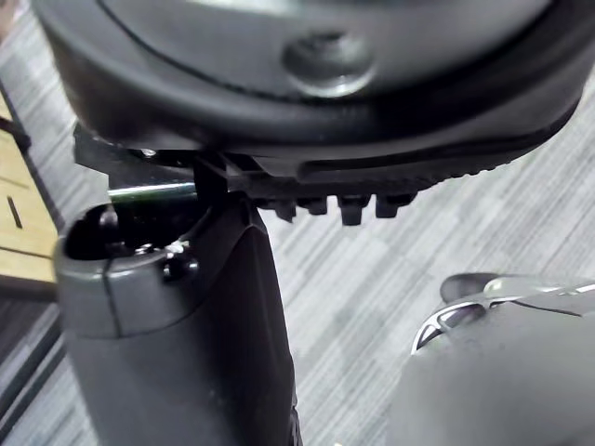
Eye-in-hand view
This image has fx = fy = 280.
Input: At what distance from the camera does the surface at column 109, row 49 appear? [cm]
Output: It's about 4.4 cm away.
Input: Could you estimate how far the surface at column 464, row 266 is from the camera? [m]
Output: About 0.535 m from the camera.
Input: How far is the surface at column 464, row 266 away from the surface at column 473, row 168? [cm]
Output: My estimate is 54.3 cm.
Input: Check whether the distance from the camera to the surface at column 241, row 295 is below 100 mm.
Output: Yes
